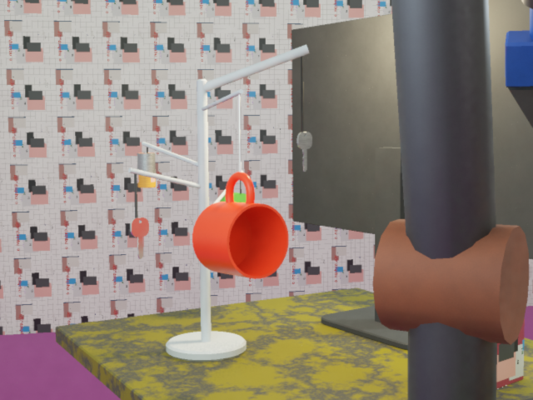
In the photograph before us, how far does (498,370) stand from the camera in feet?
3.242

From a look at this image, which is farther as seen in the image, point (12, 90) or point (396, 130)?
point (12, 90)

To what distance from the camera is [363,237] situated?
14.712 feet

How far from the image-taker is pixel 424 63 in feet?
1.909

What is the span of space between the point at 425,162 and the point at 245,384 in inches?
19.96

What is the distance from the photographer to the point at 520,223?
1.079 metres

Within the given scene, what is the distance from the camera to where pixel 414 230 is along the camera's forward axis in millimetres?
625

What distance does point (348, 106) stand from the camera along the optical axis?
53.01 inches

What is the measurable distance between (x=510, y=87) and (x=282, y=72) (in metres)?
3.451

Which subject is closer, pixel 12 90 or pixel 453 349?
pixel 453 349

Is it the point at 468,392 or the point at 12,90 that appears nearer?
the point at 468,392

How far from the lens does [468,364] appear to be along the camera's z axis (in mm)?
625

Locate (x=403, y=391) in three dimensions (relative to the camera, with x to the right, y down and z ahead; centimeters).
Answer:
(16.4, 22.8, 98.6)

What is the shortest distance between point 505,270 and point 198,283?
3.797 metres

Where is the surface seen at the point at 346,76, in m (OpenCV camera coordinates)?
(0.131, -0.201, 1.345)

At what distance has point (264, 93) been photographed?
169.71 inches

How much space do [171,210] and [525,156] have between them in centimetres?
331.8
